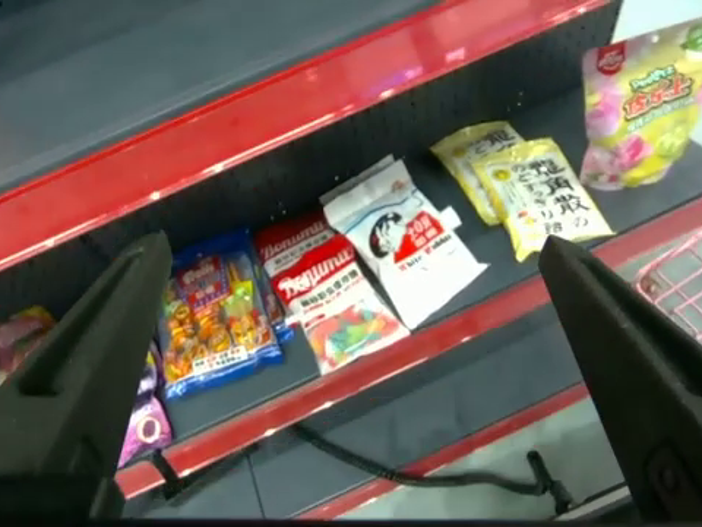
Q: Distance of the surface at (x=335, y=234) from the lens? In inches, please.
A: Somewhere near 28.2 in.
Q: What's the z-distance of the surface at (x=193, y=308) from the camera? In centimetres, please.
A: Close to 67.6 cm.
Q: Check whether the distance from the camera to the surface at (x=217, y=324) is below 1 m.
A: yes
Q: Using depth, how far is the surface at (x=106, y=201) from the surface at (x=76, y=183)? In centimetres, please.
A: About 1.9 cm.
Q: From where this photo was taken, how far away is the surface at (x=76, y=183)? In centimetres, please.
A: It's 28.3 cm away.
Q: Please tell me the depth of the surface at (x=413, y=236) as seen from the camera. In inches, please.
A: Around 26.6 in.
